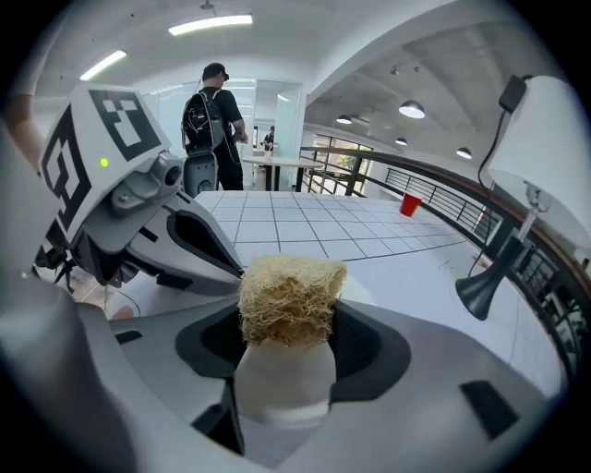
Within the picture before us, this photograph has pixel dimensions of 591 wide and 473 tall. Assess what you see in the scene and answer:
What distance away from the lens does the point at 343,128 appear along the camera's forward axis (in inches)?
184.86

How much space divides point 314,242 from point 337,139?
22.418ft

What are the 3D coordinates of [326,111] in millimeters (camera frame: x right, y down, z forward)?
(1269, -4571, 4203)

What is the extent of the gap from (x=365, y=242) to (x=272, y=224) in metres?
0.184

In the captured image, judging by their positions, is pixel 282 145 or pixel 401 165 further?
pixel 282 145

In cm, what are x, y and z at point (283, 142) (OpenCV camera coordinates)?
(-21.0, -222.4, 309.3)

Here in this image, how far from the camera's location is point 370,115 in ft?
12.989

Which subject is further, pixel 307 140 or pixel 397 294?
pixel 307 140

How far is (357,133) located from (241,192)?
21.622 ft

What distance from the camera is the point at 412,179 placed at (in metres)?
5.166

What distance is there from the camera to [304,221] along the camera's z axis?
298mm

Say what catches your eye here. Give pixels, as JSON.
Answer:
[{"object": "loofah", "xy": [290, 298]}]

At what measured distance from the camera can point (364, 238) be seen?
0.264m

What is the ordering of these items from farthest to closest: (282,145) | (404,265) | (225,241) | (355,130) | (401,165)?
(355,130), (282,145), (401,165), (404,265), (225,241)

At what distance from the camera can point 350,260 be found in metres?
0.208

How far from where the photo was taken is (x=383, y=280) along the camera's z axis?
177 millimetres

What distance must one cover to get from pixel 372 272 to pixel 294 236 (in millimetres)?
140

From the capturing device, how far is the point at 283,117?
267.1 cm
